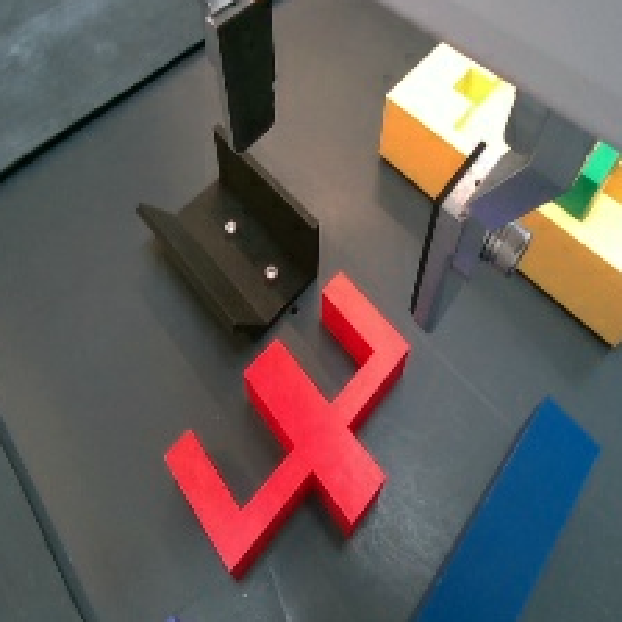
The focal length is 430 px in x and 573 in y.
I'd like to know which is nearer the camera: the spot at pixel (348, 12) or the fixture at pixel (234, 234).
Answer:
Pretty sure it's the fixture at pixel (234, 234).
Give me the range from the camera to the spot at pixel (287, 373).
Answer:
Estimated at 29.0 centimeters.
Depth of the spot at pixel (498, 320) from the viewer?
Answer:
Its depth is about 34.2 centimeters.
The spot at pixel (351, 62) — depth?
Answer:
Close to 47.9 centimeters.
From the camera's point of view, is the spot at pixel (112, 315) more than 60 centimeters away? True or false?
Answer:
False.
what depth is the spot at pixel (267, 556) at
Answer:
It's 27.1 centimeters away.
